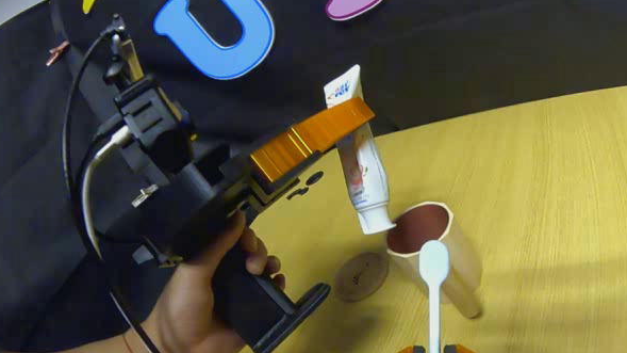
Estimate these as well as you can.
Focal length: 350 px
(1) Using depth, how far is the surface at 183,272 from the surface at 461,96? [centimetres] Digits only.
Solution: 59.8
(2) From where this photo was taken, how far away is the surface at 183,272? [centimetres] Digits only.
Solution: 20.5
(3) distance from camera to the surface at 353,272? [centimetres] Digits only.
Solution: 47.5
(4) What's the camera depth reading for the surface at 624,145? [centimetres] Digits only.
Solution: 32.4
